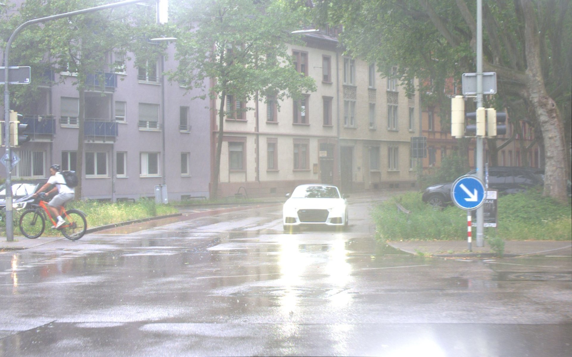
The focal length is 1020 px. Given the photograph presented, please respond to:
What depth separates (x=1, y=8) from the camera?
145 feet

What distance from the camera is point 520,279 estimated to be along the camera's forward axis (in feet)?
62.7

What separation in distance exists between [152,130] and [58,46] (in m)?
12.5

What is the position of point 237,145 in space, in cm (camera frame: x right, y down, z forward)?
(-305, -192, 6628)

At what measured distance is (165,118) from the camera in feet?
198

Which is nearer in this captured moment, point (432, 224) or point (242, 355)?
point (242, 355)

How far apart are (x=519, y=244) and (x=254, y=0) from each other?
3831 centimetres

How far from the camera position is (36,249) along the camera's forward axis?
2198 cm

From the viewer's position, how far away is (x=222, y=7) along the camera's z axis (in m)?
57.7

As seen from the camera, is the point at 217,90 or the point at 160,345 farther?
the point at 217,90

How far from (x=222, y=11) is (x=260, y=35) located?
5134mm

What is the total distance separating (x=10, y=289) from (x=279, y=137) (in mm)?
49526

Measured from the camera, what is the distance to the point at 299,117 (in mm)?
72852

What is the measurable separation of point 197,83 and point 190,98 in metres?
3.92

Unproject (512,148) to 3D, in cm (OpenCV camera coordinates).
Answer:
(431, -49, 1922)

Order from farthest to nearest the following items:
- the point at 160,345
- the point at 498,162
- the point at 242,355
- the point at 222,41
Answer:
the point at 222,41 → the point at 498,162 → the point at 160,345 → the point at 242,355

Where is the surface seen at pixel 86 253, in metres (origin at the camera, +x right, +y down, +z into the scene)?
(-4.30, 1.70, 22.22)

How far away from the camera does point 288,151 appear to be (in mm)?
71695

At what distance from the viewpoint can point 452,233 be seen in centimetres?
2404

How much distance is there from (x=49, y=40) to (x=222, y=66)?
633 inches

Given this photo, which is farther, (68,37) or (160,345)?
(68,37)

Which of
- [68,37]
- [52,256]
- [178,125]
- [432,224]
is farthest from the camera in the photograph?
[178,125]

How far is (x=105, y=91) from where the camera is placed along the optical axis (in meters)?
55.9
